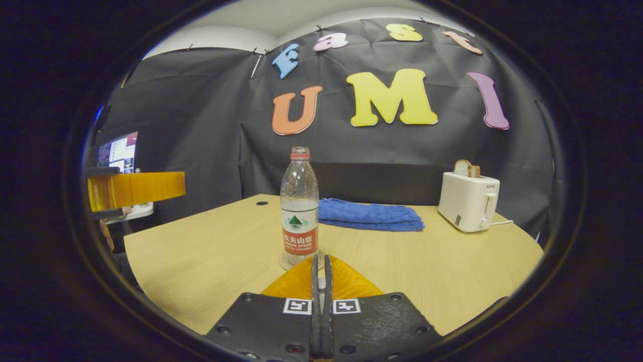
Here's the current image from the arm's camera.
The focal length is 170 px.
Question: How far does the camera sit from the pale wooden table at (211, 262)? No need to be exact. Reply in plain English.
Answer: Around 22 centimetres.

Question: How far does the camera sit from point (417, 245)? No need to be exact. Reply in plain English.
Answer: Around 28 centimetres.

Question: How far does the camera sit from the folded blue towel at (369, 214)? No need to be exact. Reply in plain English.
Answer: Around 43 centimetres.

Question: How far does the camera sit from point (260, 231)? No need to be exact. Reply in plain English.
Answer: Around 38 centimetres.

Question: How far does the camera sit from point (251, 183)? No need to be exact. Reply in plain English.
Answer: Around 82 centimetres.

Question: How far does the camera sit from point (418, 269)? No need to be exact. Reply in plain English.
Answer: Around 20 centimetres.

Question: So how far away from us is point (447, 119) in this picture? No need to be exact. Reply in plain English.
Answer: Estimated at 38 centimetres.

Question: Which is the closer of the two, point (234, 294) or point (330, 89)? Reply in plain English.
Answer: The closer one is point (234, 294).

